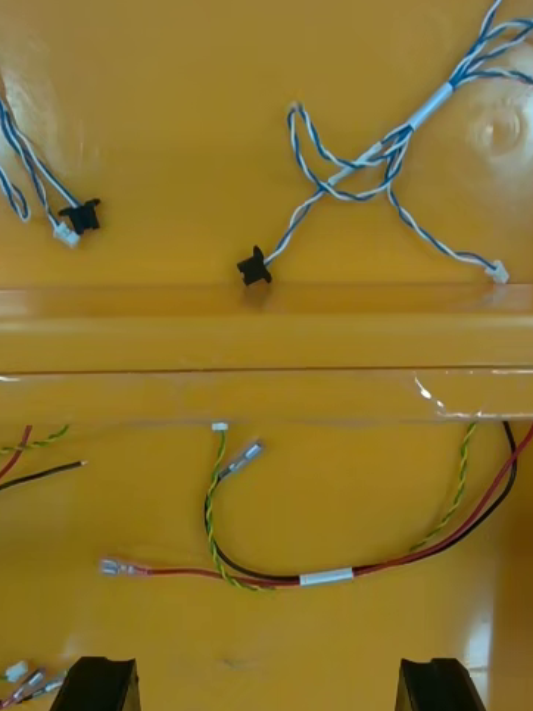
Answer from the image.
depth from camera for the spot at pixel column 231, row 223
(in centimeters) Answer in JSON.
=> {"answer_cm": 21.8}
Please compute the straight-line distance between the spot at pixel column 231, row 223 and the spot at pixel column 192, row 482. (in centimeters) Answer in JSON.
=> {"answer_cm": 10.4}
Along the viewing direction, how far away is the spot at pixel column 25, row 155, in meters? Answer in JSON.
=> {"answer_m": 0.212}
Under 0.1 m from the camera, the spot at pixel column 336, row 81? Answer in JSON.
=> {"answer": false}
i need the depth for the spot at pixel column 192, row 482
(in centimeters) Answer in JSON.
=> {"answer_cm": 23.6}
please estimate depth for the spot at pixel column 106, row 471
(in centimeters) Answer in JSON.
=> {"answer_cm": 23.5}
